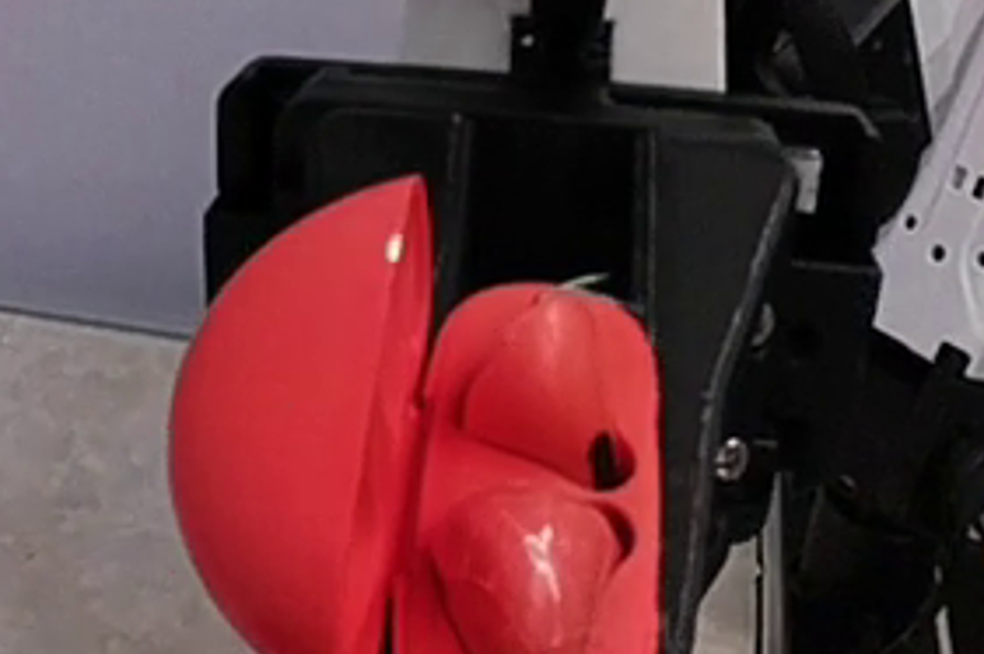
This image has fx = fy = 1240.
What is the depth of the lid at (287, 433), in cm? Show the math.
Physical size ≈ 1.8 cm
Opposite edges: (174, 419), (410, 449)
Apparent size = sqrt((410 - 174)^2 + (449 - 419)^2) = 238 px
Distance = focal length * physical size / apparent size = 1240 * 1.8 / 238 = 9.4 cm
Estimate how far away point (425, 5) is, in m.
0.19
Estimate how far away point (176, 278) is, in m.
0.78
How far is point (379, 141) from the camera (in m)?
0.16
